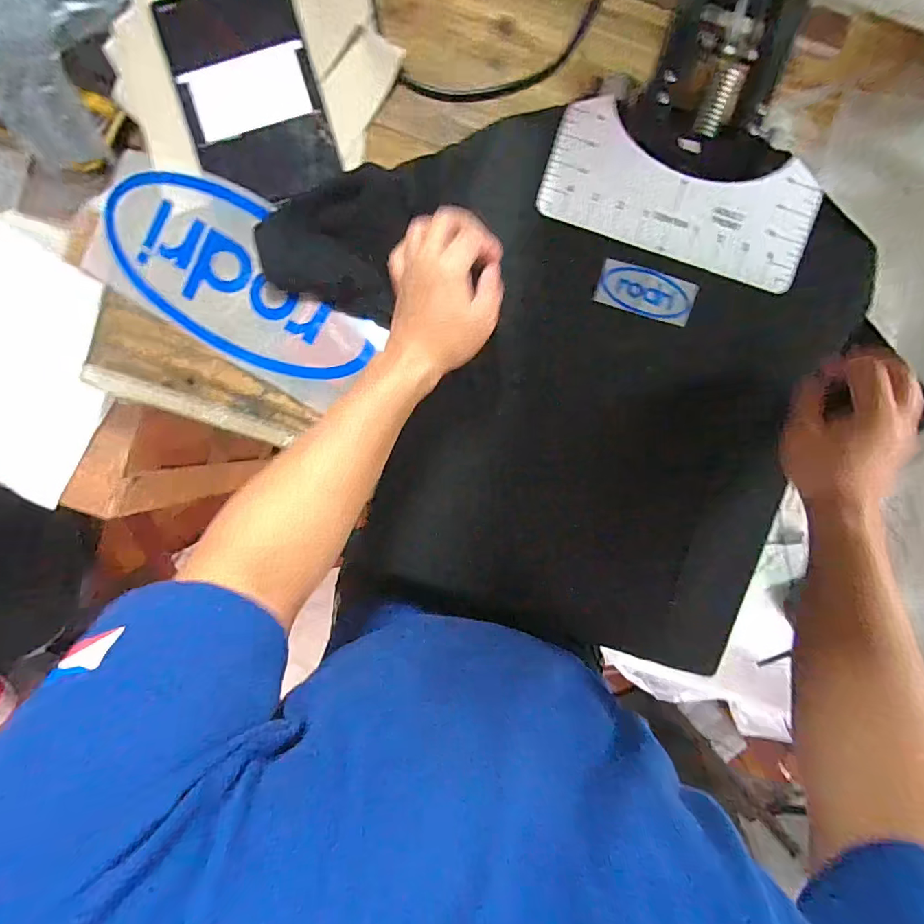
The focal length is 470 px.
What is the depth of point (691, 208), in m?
0.445
